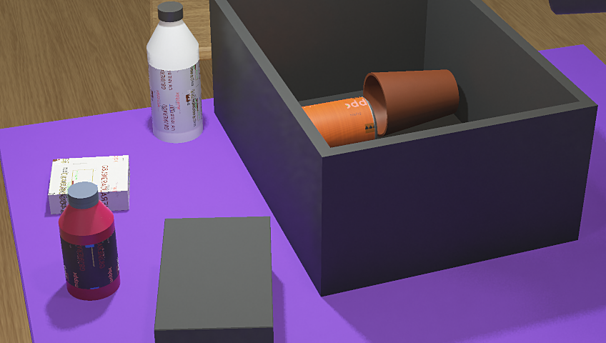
Pixel (x=21, y=66) is at a depth of 3.41 meters.
Relative to the camera, the bottle at (x=174, y=78) sits at a depth of 1.47 meters.
The cup at (x=410, y=98) appears at a camera distance of 1.49 meters.
From the camera's viewpoint, the closer of pixel (x=43, y=63) and pixel (x=462, y=206) is pixel (x=462, y=206).
